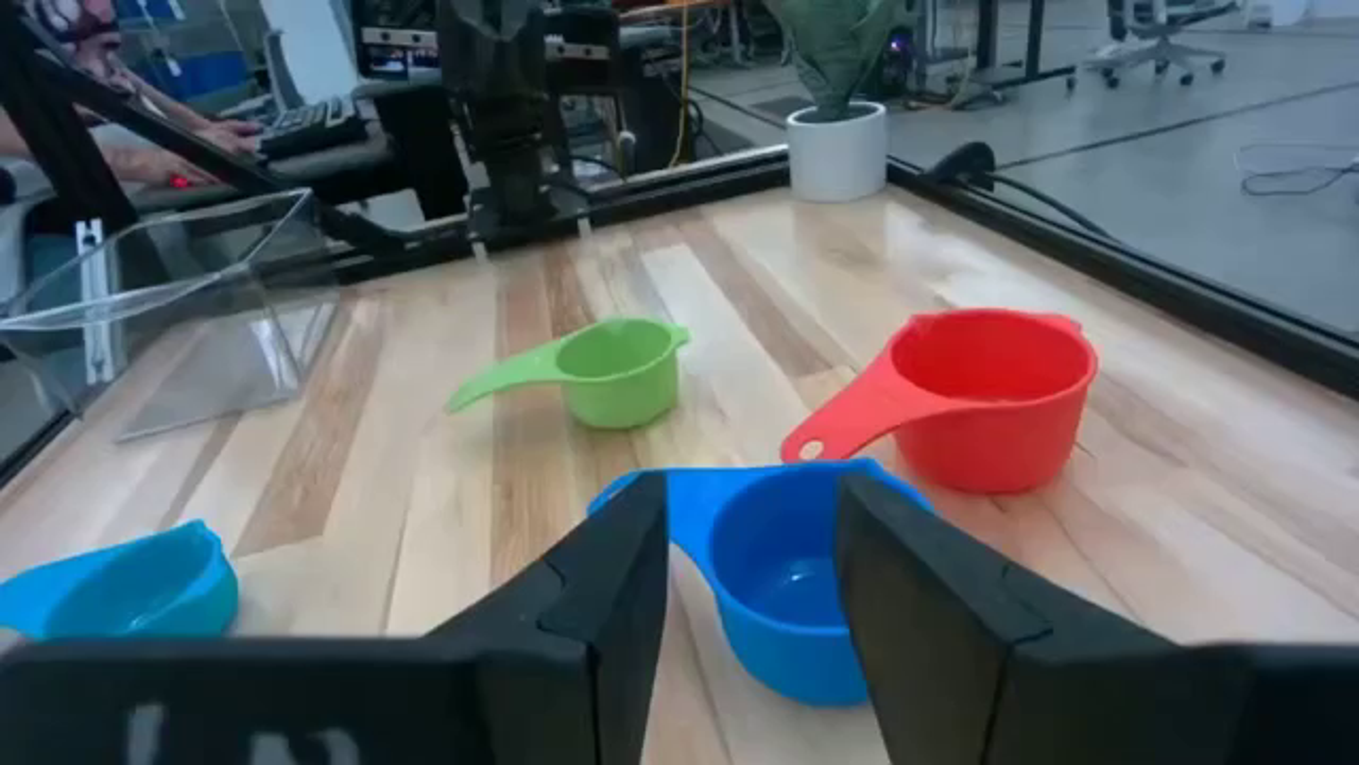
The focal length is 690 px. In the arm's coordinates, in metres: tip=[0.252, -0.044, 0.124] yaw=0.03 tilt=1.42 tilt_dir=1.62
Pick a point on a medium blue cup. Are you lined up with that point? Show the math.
Medium blue cup: at (752, 513)
Spot straight below the gripper: below the picture
Gap right in the picture ~ -0.003 m
Gap up in the picture ~ 0.110 m
Picture right, in the arm's axes = (cos(yaw), sin(yaw)) = (cos(0.03), sin(0.03)) = (1.000, 0.030)
Picture up, in the arm's axes = (-sin(yaw), cos(yaw)) = (-0.030, 1.000)
Move = gap right * picture right + gap up * picture up = -0.003 * (1.000, 0.030) + 0.110 * (-0.030, 1.000) = (-0.006, 0.110) m
New position = tip + move = (0.252, -0.044) + (-0.006, 0.110) = (0.246, 0.066) m
Distance to move = sqrt((-0.006)**2 + 0.110**2) = 0.110 m
Lined up (within 0.02 m)? 0.110 >= 0.02, so no
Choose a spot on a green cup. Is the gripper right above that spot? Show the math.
Green cup: at (610, 402)
Spot straight below the gripper: below the picture
Gap right in the picture ~ -0.070 m
Gap up in the picture ~ 0.223 m
Picture right, in the arm's axes = (cos(yaw), sin(yaw)) = (cos(0.03), sin(0.03)) = (1.000, 0.030)
Picture up, in the arm's axes = (-sin(yaw), cos(yaw)) = (-0.030, 1.000)
Move = gap right * picture right + gap up * picture up = -0.070 * (1.000, 0.030) + 0.223 * (-0.030, 1.000) = (-0.077, 0.221) m
New position = tip + move = (0.252, -0.044) + (-0.077, 0.221) = (0.175, 0.177) m
Distance to move = sqrt((-0.077)**2 + 0.221**2) = 0.234 m
Lined up (within 0.02 m)? 0.234 >= 0.02, so no
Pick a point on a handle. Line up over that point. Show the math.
Handle: at (531, 368)
Spot straight below the gripper: below the picture
Gap right in the picture ~ -0.112 m
Gap up in the picture ~ 0.241 m
Picture right, in the arm's axes = (cos(yaw), sin(yaw)) = (cos(0.03), sin(0.03)) = (1.000, 0.030)
Picture up, in the arm's axes = (-sin(yaw), cos(yaw)) = (-0.030, 1.000)
Move = gap right * picture right + gap up * picture up = -0.112 * (1.000, 0.030) + 0.241 * (-0.030, 1.000) = (-0.119, 0.238) m
New position = tip + move = (0.252, -0.044) + (-0.119, 0.238) = (0.133, 0.194) m
Distance to move = sqrt((-0.119)**2 + 0.238**2) = 0.266 m
Lined up to begin with (within 0.02 m)? 0.266 >= 0.02, so no
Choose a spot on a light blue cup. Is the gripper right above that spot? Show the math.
Light blue cup: at (149, 587)
Spot straight below the gripper: below the picture
Gap right in the picture ~ -0.268 m
Gap up in the picture ~ 0.129 m
Picture right, in the arm's axes = (cos(yaw), sin(yaw)) = (cos(0.03), sin(0.03)) = (1.000, 0.030)
Picture up, in the arm's axes = (-sin(yaw), cos(yaw)) = (-0.030, 1.000)
Move = gap right * picture right + gap up * picture up = -0.268 * (1.000, 0.030) + 0.129 * (-0.030, 1.000) = (-0.272, 0.121) m
New position = tip + move = (0.252, -0.044) + (-0.272, 0.121) = (-0.020, 0.077) m
Distance to move = sqrt((-0.272)**2 + 0.121**2) = 0.298 m
Lined up (within 0.02 m)? 0.298 >= 0.02, so no
